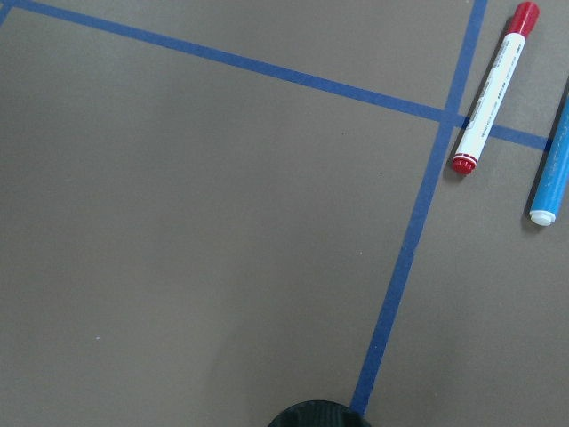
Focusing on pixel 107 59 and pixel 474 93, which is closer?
pixel 474 93

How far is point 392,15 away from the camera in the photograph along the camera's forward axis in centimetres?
33.0

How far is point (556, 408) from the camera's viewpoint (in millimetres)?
246

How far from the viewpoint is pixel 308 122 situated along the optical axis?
312mm

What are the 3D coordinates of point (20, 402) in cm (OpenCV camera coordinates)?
(-18.1, 13.1, 27.9)

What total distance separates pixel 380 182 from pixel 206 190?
0.127 metres

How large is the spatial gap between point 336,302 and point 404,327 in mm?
47

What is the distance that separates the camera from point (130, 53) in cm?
34.6

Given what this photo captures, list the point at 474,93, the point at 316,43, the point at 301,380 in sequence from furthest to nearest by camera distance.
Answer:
1. the point at 316,43
2. the point at 474,93
3. the point at 301,380

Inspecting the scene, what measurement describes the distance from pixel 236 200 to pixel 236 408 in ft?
0.460

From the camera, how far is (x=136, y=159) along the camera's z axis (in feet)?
1.046

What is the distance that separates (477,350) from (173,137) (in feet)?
0.860

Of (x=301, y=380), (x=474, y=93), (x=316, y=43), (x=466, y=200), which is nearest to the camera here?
(x=301, y=380)

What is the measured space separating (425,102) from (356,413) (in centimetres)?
22.2

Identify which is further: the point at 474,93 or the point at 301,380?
the point at 474,93

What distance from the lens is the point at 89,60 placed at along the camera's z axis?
0.349m

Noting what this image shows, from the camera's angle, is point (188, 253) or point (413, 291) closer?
point (413, 291)

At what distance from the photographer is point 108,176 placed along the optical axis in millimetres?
317

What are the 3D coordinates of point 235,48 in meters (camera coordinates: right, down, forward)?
(-0.041, -0.134, 0.337)

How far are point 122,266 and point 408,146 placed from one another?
0.740 feet

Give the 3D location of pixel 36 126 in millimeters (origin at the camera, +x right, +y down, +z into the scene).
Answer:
(-204, -70, 336)

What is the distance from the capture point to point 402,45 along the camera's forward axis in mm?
322

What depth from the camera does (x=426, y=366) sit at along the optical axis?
0.851 feet
